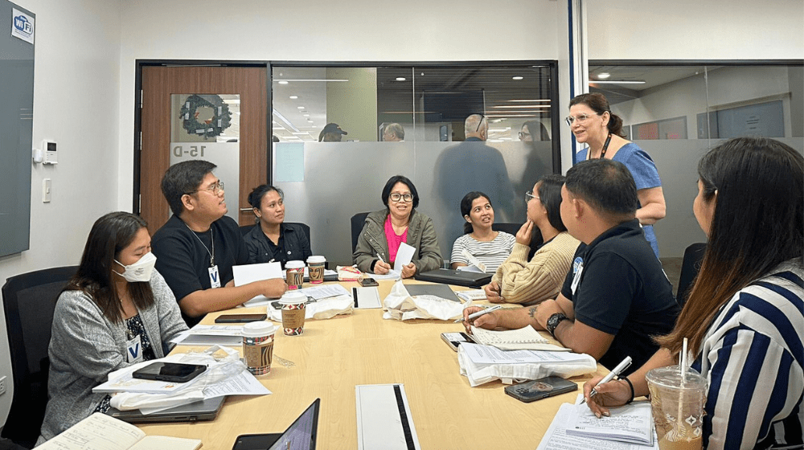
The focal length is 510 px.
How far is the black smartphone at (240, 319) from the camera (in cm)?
195.2
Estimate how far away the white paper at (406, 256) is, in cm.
299.8
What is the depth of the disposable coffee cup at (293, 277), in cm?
240.0
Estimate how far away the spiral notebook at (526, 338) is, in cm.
154.4
